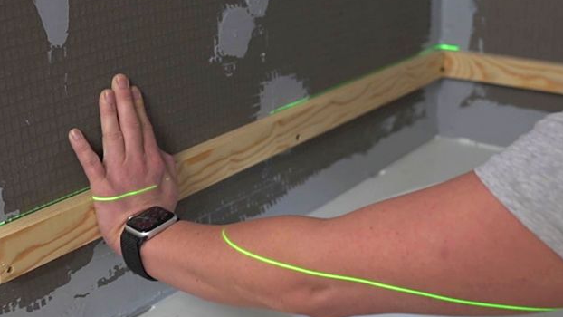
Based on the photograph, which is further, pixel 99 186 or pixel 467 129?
pixel 467 129

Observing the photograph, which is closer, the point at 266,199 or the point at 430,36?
the point at 266,199

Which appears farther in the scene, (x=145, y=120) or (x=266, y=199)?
(x=266, y=199)

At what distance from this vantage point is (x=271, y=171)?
1.32 metres

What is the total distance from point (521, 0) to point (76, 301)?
99 cm

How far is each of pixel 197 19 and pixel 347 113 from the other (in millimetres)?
404

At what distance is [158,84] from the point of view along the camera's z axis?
1.07 metres

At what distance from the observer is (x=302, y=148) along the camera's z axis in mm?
1370

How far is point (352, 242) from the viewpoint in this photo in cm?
77

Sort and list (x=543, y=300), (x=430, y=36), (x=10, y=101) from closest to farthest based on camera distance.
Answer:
(x=543, y=300)
(x=10, y=101)
(x=430, y=36)

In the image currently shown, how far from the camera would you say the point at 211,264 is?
89 centimetres

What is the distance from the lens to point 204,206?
1191mm

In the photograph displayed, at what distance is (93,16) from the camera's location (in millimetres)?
965

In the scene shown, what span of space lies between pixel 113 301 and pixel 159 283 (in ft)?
0.24

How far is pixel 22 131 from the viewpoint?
0.93m

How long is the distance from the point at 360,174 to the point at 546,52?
418 millimetres

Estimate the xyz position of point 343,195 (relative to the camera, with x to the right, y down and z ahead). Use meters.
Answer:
(0.11, 0.07, 1.50)

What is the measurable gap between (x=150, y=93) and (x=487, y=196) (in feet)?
1.69

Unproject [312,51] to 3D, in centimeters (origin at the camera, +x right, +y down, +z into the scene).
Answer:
(5, -17, 131)

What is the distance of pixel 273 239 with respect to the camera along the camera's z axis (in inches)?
32.9

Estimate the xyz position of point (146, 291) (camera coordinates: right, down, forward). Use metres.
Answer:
(-0.18, 0.18, 1.13)

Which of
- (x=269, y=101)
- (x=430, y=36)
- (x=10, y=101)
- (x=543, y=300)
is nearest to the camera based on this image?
(x=543, y=300)

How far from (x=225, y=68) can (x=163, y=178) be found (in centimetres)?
20
